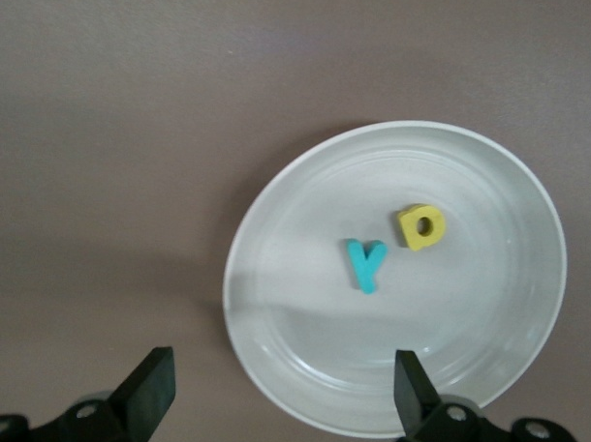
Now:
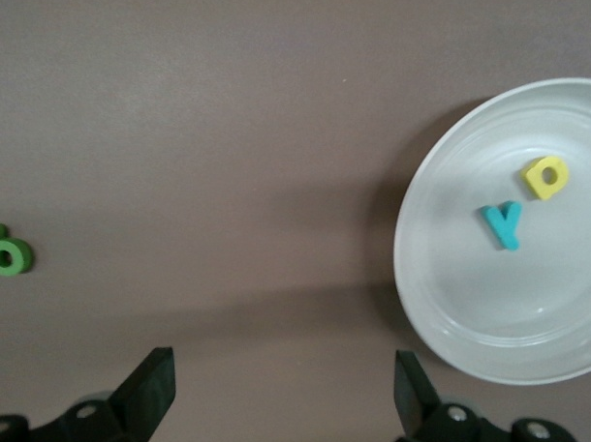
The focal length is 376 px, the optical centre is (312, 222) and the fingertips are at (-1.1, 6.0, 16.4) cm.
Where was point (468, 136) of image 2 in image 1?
[351, 158]
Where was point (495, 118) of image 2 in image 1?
[386, 147]
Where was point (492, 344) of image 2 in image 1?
[325, 384]
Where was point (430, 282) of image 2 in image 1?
[274, 303]
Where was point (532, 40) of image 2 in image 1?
[448, 76]
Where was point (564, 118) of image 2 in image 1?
[457, 171]
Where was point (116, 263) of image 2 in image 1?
out of view
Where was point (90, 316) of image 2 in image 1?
out of view
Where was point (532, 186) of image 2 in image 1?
[404, 232]
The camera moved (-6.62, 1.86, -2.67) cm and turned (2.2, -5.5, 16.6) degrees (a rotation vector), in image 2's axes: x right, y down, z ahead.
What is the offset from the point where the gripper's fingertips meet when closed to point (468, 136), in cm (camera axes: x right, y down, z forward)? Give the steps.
In image 1: (351, 158)
Lens distortion: small
With the camera's turn undone = (351, 158) rotated by (-2.2, 5.5, -16.6) degrees = (369, 158)
Parallax in x = 369 - 468 = -99 px
Pixels from centre = 369 - 312 = 57 px
Depth = (focal length * move right - pixels from centre * move ahead) / parallax = (376 * (-6.62) - 57 * (-2.67)) / (-99) = (-2489.12 - (-152.19)) / (-99) = -2336.93 / (-99) = 23.6 cm
Right of the camera = (x - centre x) * depth / focal length = (468 - 312) * 23.6 / 376 = 9.8 cm
Down from the camera = (y - centre y) * depth / focal length = (136 - 222) * 23.6 / 376 = -5.4 cm
From the fingertips = (right, down, depth) - fingertips = (9.8, -5.4, 23.6) - (-1.1, 6.0, 16.4) = (10.9, -11.4, 7.2) cm
Between the fingers? no
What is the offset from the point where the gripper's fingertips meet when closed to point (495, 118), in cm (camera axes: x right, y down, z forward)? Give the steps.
In image 1: (386, 147)
Lens distortion: small
With the camera's turn undone = (386, 147) rotated by (-2.2, 5.5, -16.6) degrees = (400, 137)
Parallax in x = 400 - 495 = -95 px
Pixels from centre = 400 - 312 = 88 px
Depth = (focal length * move right - pixels from centre * move ahead) / parallax = (376 * (-6.62) - 88 * (-2.67)) / (-95) = (-2489.12 - (-234.96)) / (-95) = -2254.16 / (-95) = 23.7 cm
Right of the camera = (x - centre x) * depth / focal length = (495 - 312) * 23.7 / 376 = 11.5 cm
Down from the camera = (y - centre y) * depth / focal length = (118 - 222) * 23.7 / 376 = -6.6 cm
From the fingertips = (right, down, depth) - fingertips = (11.5, -6.6, 23.7) - (-1.1, 6.0, 16.4) = (12.6, -12.6, 7.3) cm
Between the fingers? no
